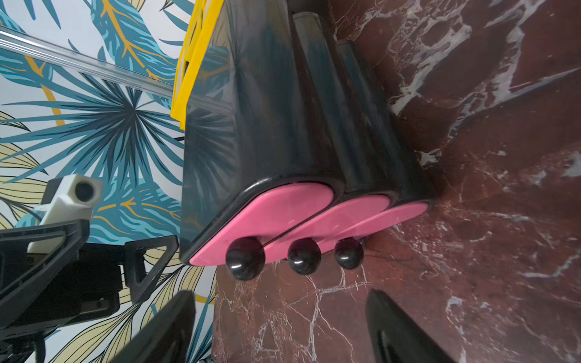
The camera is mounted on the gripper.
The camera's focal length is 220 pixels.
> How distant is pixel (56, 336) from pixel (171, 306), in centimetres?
about 65.5 cm
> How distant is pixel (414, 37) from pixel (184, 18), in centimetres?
about 48.6 cm
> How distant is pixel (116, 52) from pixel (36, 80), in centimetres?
about 19.5 cm
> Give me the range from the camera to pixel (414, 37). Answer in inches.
about 9.8 in
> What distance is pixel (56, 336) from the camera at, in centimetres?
about 46.5 cm
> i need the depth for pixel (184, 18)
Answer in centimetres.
about 48.5 cm
